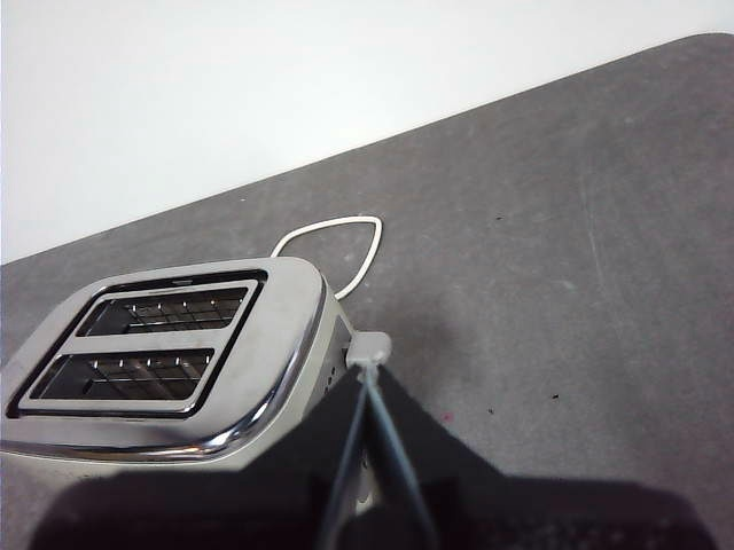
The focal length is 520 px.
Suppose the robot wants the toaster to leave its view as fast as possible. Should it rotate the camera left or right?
right
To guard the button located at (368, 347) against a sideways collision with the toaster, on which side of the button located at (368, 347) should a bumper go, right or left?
left
